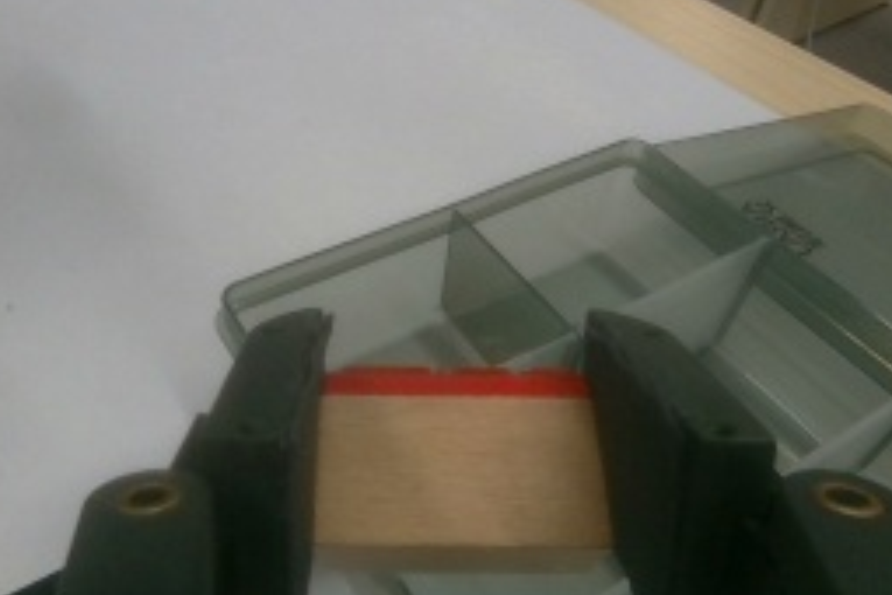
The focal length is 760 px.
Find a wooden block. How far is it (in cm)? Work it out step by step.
Pixel: (456, 453)
Edges: (463, 372), (463, 568)
Size in the image = 568 - 372 = 196 px
Physical size ~ 2.1 cm
Depth = focal length * physical size / size in the image = 760 * 2.1 / 196 = 8.1 cm
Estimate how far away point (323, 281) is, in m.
0.184
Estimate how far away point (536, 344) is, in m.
0.185
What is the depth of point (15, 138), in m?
0.278
